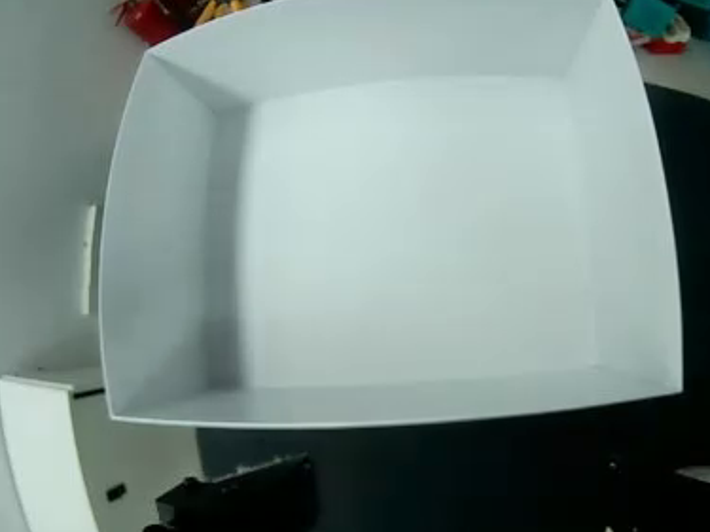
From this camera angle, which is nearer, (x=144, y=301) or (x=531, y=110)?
(x=144, y=301)

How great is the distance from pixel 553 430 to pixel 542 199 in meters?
0.208

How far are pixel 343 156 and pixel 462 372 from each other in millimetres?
225

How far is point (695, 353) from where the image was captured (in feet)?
0.888

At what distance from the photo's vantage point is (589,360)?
0.297 metres

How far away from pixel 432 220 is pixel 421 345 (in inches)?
4.28

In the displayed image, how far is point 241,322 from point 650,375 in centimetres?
34.6

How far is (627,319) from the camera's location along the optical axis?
0.777 ft

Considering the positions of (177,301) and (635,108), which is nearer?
(635,108)

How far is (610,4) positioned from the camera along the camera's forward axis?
20.8 cm

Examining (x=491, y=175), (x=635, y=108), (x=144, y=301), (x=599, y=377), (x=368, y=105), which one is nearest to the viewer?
(x=635, y=108)

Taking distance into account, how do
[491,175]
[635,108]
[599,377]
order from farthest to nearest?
[491,175]
[599,377]
[635,108]

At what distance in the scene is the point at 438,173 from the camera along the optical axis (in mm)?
350

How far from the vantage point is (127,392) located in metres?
0.269

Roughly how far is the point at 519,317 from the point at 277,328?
0.217 meters

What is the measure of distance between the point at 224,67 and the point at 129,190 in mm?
140

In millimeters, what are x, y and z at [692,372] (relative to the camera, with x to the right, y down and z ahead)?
(313, 92, 269)

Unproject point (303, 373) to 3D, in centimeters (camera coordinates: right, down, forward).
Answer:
(-4.9, 9.5, 35.3)

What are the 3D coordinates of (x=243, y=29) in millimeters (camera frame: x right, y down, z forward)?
(-105, -197, 285)

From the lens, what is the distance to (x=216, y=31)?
0.928ft

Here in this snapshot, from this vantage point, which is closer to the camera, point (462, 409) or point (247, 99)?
point (462, 409)

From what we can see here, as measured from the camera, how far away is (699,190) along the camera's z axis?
291 millimetres

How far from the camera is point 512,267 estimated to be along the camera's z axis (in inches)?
12.75
